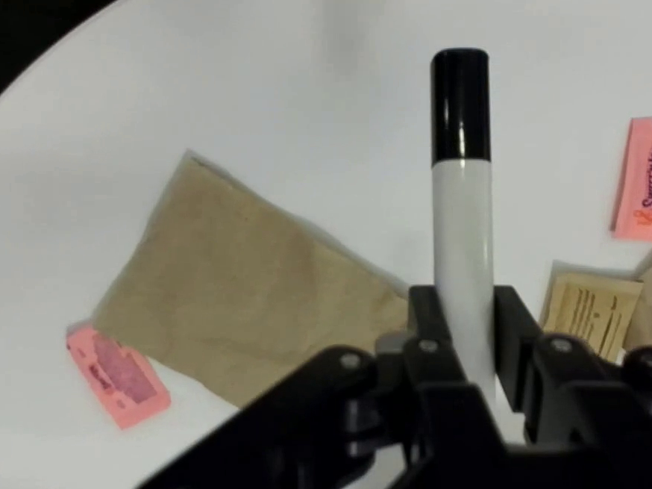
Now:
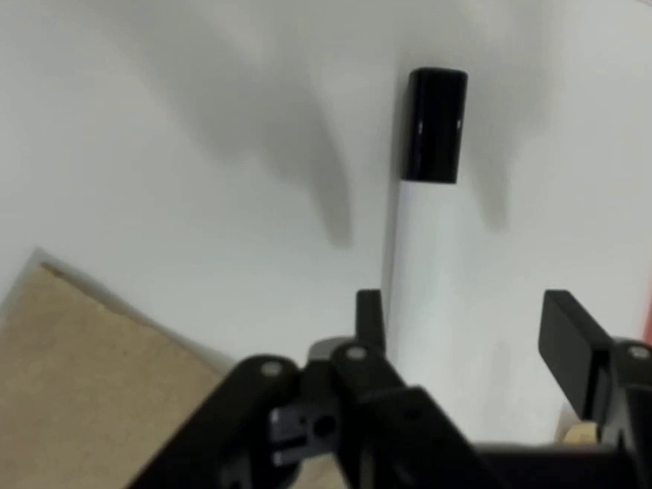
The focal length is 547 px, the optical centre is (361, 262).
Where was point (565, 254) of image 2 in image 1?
[552, 146]
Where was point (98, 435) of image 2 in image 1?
[228, 277]
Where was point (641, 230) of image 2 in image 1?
[609, 127]
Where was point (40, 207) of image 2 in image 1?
[191, 119]
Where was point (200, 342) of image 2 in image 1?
[294, 212]
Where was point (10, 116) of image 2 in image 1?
[172, 58]
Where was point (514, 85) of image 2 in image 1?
[510, 22]
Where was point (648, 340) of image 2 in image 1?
[617, 211]
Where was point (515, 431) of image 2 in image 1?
[517, 280]
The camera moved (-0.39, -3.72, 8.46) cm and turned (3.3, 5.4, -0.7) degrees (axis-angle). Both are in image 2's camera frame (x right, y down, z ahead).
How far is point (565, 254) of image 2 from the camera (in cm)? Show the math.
Same point in image 1: (552, 146)
Lens distortion: small
Corrected for the turn = (552, 146) rotated by (-3.3, -5.4, 0.7) degrees = (495, 183)
Disparity in y = 183 − 254 = -71 px
Pixels from centre = 183 − 262 = -79 px
Depth = (focal length × move down − pixels from centre × move ahead) / disparity = (547 × (-3.72) − (-79) × 8.46) / (-71) = (-2034.84 − (-668.34)) / (-71) = -1366.5 / (-71) = 19.2 cm
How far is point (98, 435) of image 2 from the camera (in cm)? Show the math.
Same point in image 1: (228, 277)
Lens distortion: small
Corrected for the turn = (228, 277) rotated by (-3.3, -5.4, 0.7) degrees = (171, 308)
Disparity in y = 308 − 435 = -127 px
Pixels from centre = 308 − 262 = 46 px
Depth = (focal length × move down − pixels from centre × move ahead) / disparity = (547 × (-3.72) − 46 × 8.46) / (-127) = (-2034.84 − 389.16) / (-127) = -2424 / (-127) = 19.1 cm
